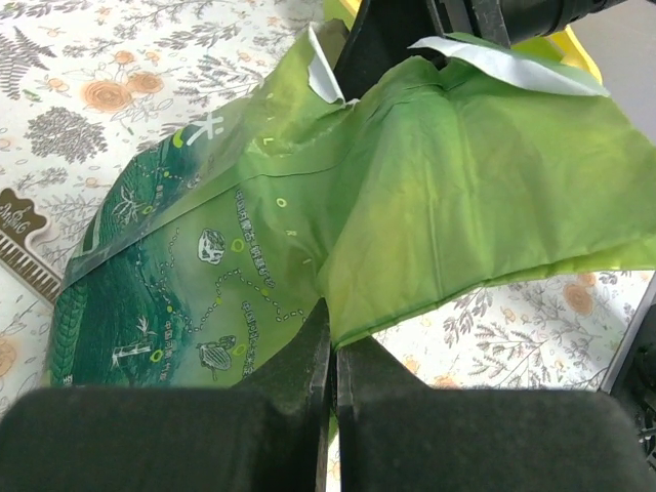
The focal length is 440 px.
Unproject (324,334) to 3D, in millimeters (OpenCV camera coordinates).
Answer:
(-1, 21, 106)

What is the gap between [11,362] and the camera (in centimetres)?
28.6

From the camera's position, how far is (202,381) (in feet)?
0.58

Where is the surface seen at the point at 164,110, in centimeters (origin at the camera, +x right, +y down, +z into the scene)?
(-15.7, -13.0, 42.9)

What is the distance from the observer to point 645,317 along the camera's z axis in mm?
496

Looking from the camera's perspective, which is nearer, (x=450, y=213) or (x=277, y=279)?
(x=450, y=213)

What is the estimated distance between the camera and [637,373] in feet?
1.45

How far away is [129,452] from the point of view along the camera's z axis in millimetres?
31

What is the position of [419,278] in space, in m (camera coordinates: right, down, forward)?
(0.022, 0.008, 0.102)

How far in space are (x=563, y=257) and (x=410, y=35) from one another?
0.14 m

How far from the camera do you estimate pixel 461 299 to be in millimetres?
428

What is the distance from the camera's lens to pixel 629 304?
50.6cm

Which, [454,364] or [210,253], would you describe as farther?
[454,364]

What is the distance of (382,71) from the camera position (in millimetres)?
199

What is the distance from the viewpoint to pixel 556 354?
0.43 metres

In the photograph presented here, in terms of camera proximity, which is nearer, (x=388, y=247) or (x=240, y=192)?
(x=388, y=247)

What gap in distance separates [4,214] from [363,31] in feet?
0.97

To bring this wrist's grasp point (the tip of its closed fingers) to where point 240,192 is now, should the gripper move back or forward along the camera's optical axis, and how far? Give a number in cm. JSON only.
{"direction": "forward", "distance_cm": 2.4}

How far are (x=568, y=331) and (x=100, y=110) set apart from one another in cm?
50.9

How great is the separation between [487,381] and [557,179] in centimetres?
32.9

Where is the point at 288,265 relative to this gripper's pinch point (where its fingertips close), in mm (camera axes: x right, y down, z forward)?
(-17, -13, 11)

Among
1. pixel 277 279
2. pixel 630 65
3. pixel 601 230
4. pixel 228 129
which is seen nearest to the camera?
pixel 601 230

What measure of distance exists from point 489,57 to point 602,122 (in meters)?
0.04

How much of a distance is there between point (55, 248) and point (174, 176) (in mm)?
167

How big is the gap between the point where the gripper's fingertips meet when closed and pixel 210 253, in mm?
61

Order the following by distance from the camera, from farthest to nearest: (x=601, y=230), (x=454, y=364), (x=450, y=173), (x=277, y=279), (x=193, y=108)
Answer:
(x=193, y=108) → (x=454, y=364) → (x=277, y=279) → (x=450, y=173) → (x=601, y=230)

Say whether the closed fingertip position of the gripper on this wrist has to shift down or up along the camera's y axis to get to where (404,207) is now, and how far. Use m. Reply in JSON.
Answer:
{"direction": "up", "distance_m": 0.030}
